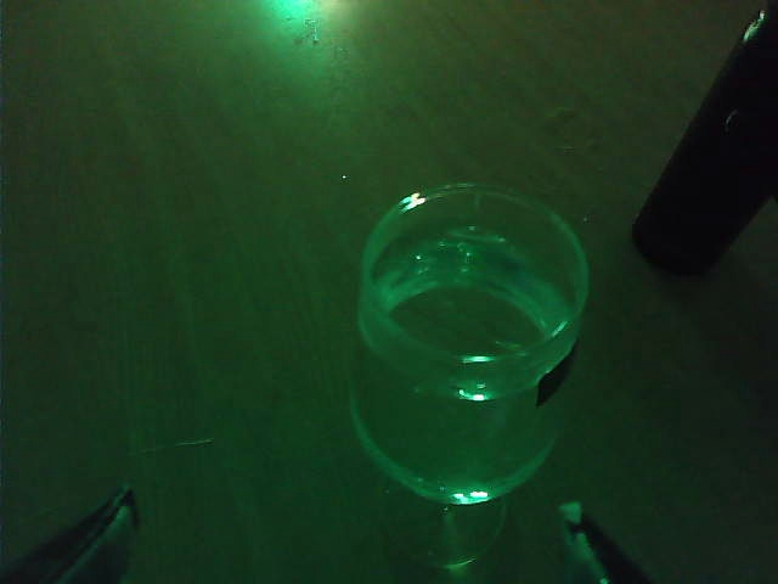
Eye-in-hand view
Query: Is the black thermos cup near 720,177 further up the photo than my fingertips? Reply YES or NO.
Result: YES.
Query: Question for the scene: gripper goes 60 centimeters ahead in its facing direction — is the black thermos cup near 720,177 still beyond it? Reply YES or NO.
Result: NO
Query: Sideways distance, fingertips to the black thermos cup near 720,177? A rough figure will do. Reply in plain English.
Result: The off-center distance of the black thermos cup near 720,177 from the gripper centerline is 20 centimeters to the right.
